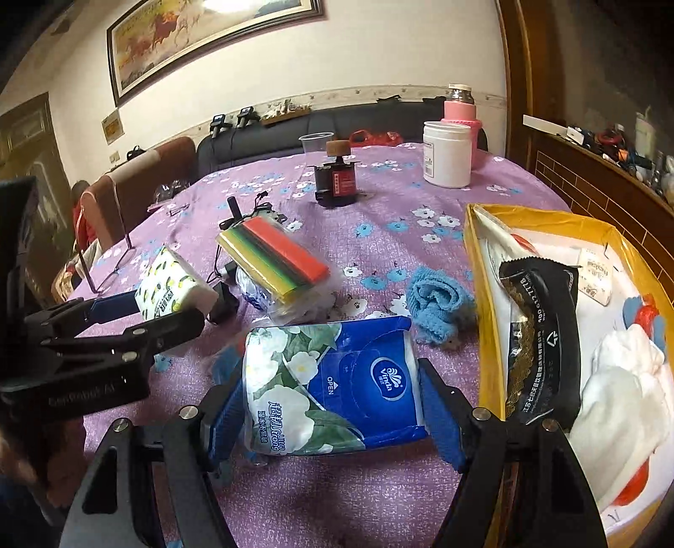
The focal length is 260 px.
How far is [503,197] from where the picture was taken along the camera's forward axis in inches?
12.99

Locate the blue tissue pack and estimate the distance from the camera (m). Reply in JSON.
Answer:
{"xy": [333, 388], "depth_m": 0.096}

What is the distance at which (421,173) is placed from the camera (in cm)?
44.0

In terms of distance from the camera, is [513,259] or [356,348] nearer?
[356,348]

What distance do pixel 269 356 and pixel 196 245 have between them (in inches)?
12.43

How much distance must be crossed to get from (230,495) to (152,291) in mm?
144

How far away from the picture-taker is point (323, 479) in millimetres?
116

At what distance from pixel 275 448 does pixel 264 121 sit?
167.5 centimetres

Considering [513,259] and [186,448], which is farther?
[513,259]

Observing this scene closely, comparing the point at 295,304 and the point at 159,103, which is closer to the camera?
the point at 295,304

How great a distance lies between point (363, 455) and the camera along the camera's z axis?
124 millimetres

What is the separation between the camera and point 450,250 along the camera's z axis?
252 millimetres

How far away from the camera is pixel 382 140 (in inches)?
43.10

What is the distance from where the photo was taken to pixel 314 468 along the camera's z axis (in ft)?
0.397

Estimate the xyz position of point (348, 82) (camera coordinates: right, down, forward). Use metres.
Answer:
(0.100, -1.332, 1.257)

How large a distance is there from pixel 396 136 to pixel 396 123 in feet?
0.581

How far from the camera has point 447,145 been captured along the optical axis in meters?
0.331

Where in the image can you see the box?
(478,304)

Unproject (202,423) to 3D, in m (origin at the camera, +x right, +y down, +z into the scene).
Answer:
(-0.042, 0.042, 0.068)
